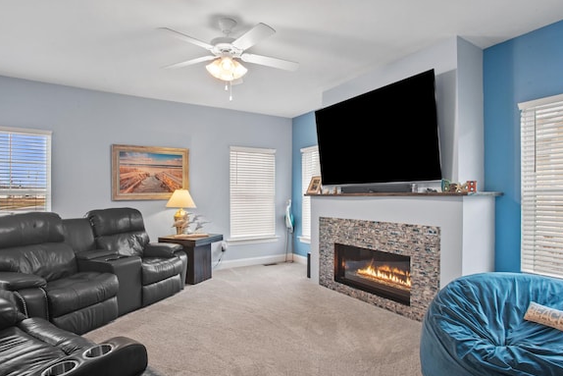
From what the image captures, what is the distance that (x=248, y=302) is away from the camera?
4.06 m

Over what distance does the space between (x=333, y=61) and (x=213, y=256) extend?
12.0ft

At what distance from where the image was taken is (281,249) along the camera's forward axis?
259 inches

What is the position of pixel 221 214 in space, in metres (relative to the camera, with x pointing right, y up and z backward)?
(-1.02, -0.45, -5.96)

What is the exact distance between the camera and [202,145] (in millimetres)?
5797

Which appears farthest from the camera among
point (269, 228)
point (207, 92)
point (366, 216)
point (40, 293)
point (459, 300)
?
point (269, 228)

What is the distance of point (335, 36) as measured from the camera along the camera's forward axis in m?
3.27

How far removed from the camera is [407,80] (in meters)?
3.46

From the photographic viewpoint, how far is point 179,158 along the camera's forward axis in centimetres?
556

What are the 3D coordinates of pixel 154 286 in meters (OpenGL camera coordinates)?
(-1.47, -1.14, -4.07)

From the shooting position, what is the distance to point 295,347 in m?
2.87

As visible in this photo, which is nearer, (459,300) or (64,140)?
(459,300)

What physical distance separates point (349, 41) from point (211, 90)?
228 cm

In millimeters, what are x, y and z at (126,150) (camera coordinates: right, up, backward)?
(-2260, 539, -5160)

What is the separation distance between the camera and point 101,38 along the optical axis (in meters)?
3.34

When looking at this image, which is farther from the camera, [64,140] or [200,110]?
[200,110]

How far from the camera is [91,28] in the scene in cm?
314

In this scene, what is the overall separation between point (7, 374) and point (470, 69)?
4036mm

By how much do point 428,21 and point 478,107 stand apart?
102 centimetres

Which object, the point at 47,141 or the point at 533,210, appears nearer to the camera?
the point at 533,210

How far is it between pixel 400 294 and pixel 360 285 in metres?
0.59

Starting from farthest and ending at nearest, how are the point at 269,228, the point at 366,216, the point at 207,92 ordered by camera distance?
the point at 269,228 > the point at 207,92 > the point at 366,216

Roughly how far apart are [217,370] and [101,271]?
74.4 inches
